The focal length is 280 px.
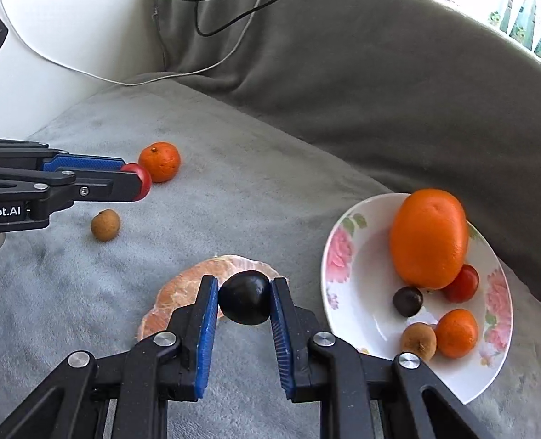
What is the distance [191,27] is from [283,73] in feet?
0.566

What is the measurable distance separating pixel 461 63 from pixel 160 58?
0.466 metres

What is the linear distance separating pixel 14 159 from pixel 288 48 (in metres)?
0.291

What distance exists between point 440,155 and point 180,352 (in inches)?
11.22

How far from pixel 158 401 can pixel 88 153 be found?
0.313 m

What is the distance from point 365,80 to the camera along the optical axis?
0.833 feet

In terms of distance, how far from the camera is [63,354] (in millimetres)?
143

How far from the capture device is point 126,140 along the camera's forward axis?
0.958 ft

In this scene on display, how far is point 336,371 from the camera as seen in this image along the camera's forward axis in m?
0.067

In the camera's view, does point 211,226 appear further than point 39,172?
Yes

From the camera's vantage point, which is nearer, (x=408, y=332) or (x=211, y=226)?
(x=408, y=332)

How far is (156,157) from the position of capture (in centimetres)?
24.1

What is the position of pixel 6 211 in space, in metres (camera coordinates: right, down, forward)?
(-0.107, -0.002, 0.078)

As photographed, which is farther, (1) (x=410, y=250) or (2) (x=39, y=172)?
(1) (x=410, y=250)

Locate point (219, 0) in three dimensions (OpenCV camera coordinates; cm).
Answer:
(-5.8, -28.1, 28.0)

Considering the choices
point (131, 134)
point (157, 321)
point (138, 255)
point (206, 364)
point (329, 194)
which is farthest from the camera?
point (131, 134)

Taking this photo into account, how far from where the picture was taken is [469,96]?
192 mm

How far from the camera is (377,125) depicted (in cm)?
27.8

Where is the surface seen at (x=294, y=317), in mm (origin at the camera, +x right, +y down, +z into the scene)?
(9, 34, 94)

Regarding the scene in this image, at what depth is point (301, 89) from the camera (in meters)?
0.310

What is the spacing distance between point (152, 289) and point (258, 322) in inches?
4.26

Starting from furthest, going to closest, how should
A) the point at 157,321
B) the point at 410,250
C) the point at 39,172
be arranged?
the point at 410,250 > the point at 157,321 > the point at 39,172

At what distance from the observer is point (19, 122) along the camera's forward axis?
0.274m
